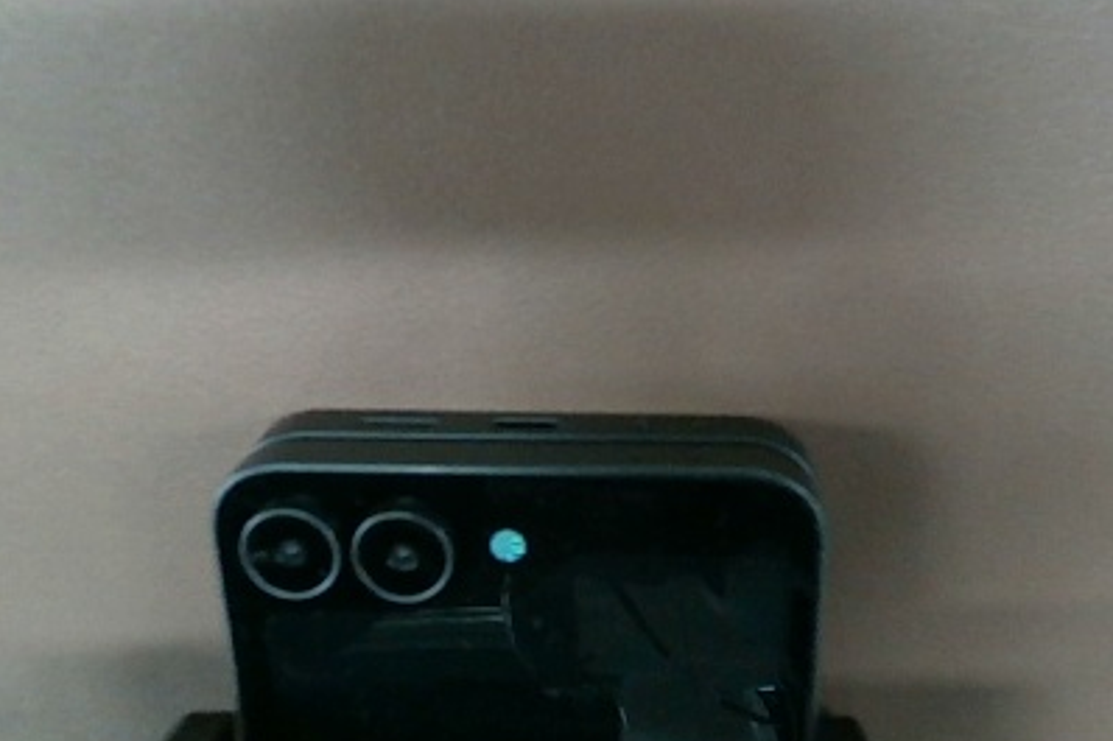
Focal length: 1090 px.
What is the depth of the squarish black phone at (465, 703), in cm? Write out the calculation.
Actual size ≈ 6.9 cm
Endpoints: (240, 699), (811, 710)
Size in the image = √((811 − 240)² + (710 − 699)²) = 571 px
Distance from the camera = focal length × actual size / size in the image = 1090 × 6.9 / 571 = 13.2 cm
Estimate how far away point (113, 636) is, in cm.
14.9
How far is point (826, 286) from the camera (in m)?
0.13
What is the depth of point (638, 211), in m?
0.12
